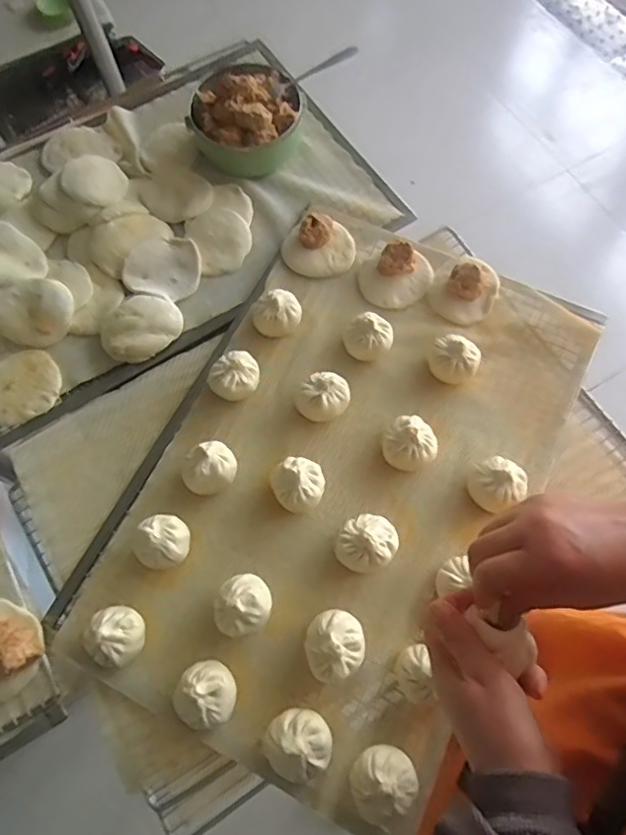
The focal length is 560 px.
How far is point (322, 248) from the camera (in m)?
0.675
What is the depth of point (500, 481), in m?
0.551
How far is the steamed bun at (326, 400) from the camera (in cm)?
60.9
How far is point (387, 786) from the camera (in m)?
0.466
